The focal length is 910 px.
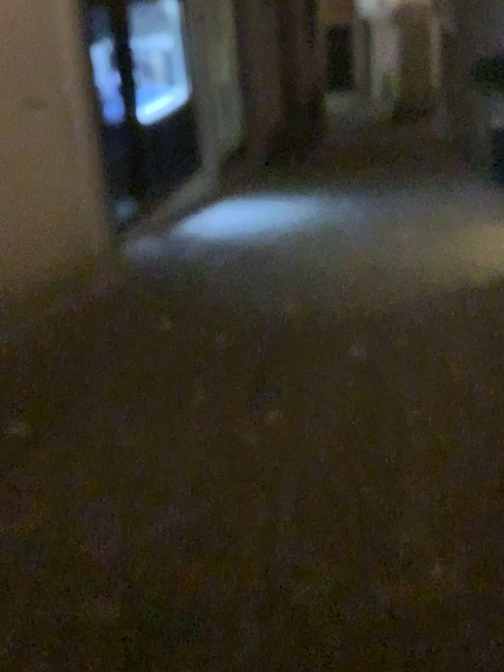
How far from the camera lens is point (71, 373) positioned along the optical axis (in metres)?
4.48

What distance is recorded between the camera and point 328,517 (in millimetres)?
3165

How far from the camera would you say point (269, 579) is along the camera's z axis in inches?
110

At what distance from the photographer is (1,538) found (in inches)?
123

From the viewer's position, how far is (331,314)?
498 cm

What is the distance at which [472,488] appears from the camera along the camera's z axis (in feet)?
10.6

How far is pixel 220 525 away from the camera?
3150 mm

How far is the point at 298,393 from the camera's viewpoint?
4.20 m

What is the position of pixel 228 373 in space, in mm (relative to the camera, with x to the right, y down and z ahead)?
(-113, 177, 4433)

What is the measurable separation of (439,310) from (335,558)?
7.47 ft

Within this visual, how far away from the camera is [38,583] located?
2848 mm

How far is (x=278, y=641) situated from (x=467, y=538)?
0.78 meters

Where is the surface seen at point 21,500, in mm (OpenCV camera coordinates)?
(-831, 593, 3364)

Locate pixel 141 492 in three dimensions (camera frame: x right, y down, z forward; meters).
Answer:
(-0.40, 0.57, 3.41)
